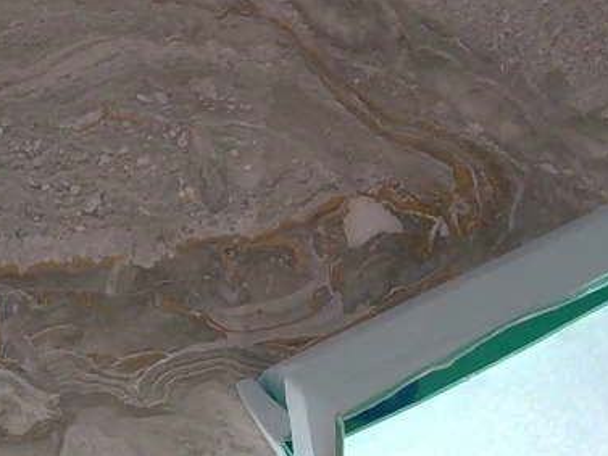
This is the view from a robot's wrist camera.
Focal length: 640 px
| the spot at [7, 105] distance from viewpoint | 221 mm |
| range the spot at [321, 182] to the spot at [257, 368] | 70 mm |
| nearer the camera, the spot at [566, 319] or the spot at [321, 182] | the spot at [566, 319] |
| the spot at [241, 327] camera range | 219 mm |
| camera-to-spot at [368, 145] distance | 238 mm |
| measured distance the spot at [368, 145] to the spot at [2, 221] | 130 mm |
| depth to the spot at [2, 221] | 214 mm |
